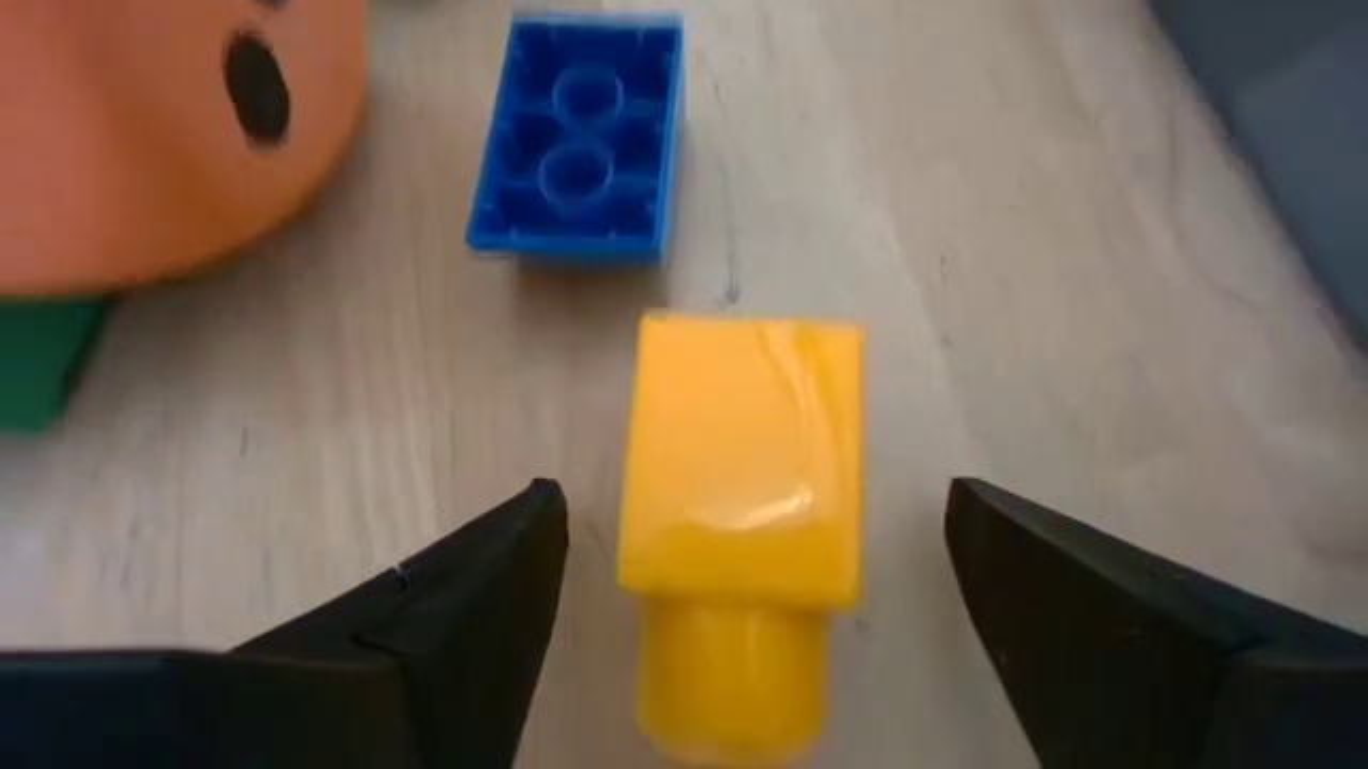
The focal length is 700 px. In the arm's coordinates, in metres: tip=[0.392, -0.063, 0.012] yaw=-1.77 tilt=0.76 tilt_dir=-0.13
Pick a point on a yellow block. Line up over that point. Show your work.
Yellow block: at (738, 545)
Going straight down, the gripper lands at: (754, 505)
Gap right in the image ≈ -0.002 m
Gap up in the image ≈ -0.011 m
Image right, in the arm's axes = (cos(yaw), sin(yaw)) = (cos(-1.77), sin(-1.77)) = (-0.198, -0.980)
Image up, in the arm's axes = (-sin(yaw), cos(yaw)) = (0.980, -0.198)
Move = gap right * image right + gap up * image up = -0.002 * (-0.198, -0.980) + (-0.011) * (0.980, -0.198) = (-0.010, 0.004) m
New position = tip + move = (0.392, -0.063) + (-0.010, 0.004) = (0.382, -0.059) m
Distance to move = sqrt((-0.010)^2 + 0.004^2) = 0.011 m
Lined up before moving (within 0.02 m)? 0.011 < 0.02, so yes
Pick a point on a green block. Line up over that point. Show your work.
Green block: at (50, 327)
Going straight down, the gripper lands at: (754, 505)
Gap right in the image ≈ -0.126 m
Gap up in the image ≈ 0.032 m
Image right, in the arm's axes = (cos(yaw), sin(yaw)) = (cos(-1.77), sin(-1.77)) = (-0.198, -0.980)
Image up, in the arm's axes = (-sin(yaw), cos(yaw)) = (0.980, -0.198)
Move = gap right * image right + gap up * image up = -0.126 * (-0.198, -0.980) + 0.032 * (0.980, -0.198) = (0.056, 0.117) m
New position = tip + move = (0.392, -0.063) + (0.056, 0.117) = (0.448, 0.054) m
Distance to move = sqrt(0.056^2 + 0.117^2) = 0.130 m
Lined up before moving (within 0.02 m)? 0.130 >= 0.02, so no
